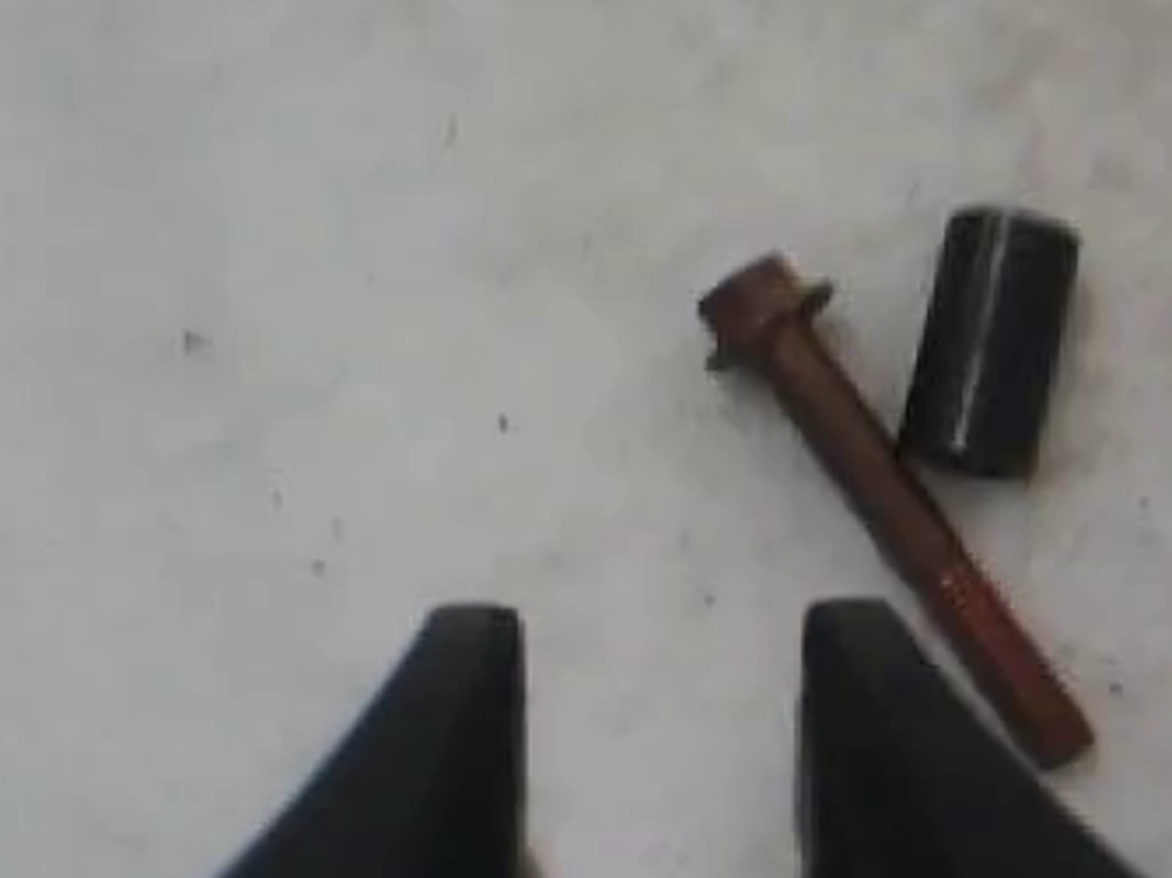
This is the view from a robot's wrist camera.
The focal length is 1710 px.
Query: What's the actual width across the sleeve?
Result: 17 mm
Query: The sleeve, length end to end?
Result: 35 mm
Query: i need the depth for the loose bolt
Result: 220 mm
